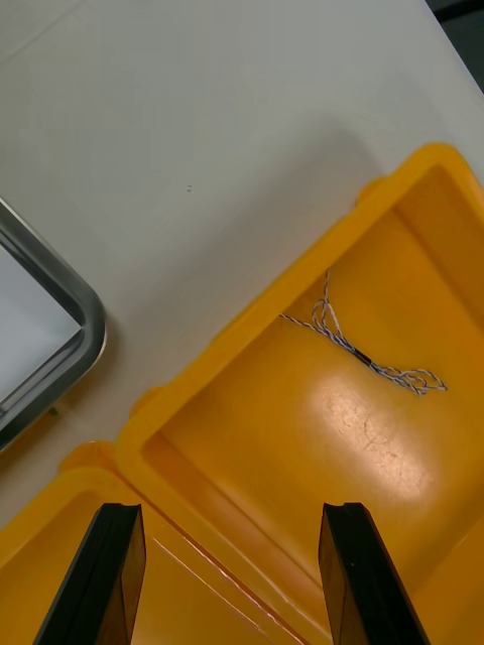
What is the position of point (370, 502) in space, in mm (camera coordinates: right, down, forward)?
(121, 160, 350)

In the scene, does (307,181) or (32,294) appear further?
(307,181)

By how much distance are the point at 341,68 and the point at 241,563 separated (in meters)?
0.377

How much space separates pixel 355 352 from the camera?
13.22 inches

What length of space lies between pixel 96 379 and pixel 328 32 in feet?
1.068

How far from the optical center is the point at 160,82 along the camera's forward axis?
287 millimetres

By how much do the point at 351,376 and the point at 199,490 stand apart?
0.506 ft

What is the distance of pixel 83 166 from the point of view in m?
0.280

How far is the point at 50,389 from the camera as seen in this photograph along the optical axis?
25.7cm

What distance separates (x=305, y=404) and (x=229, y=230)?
154mm

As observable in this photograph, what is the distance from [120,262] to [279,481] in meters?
0.216

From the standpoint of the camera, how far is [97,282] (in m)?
0.288

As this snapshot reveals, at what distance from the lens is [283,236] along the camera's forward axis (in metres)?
0.317

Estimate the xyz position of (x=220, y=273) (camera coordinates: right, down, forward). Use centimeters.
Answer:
(-1.0, -3.7, 30.7)

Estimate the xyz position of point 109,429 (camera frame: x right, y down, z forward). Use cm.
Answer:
(-9.3, 8.1, 29.7)

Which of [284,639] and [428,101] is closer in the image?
[284,639]

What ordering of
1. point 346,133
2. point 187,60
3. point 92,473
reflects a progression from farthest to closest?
point 346,133, point 187,60, point 92,473

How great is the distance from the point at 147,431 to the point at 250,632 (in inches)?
9.02

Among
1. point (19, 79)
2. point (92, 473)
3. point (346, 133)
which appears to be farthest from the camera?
point (346, 133)

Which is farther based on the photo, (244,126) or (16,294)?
(244,126)

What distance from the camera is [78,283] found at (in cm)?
27.4

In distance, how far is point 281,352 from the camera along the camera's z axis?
321mm

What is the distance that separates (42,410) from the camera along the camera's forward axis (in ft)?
0.841
